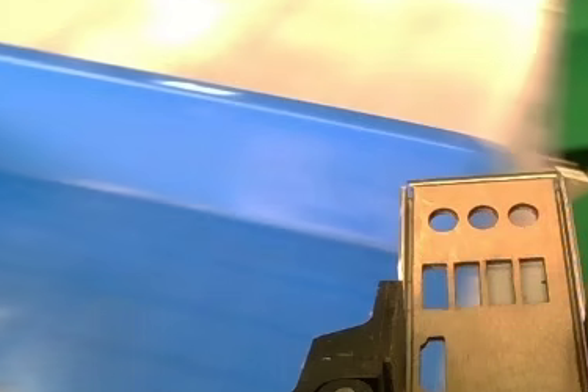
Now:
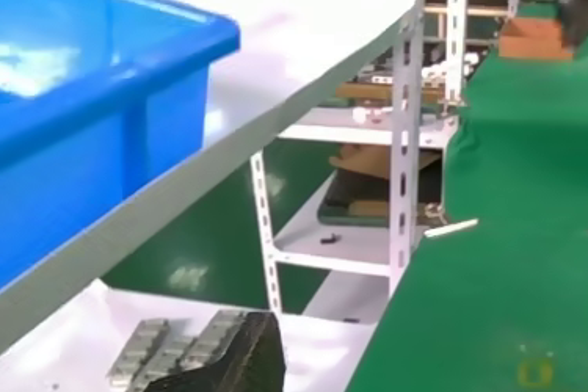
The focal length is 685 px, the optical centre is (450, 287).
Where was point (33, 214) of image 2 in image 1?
out of view
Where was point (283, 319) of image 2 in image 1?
hidden
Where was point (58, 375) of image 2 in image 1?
hidden
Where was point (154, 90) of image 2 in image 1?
hidden
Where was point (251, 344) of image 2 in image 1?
on the gripper
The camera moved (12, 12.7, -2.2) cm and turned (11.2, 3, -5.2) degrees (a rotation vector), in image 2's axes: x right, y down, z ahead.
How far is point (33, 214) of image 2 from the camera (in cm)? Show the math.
Match in image 1: out of view, so can't triangulate
Estimated depth ≈ 23.7 cm
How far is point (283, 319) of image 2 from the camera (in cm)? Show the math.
Match in image 1: hidden, so can't triangulate
Estimated depth ≈ 89.9 cm
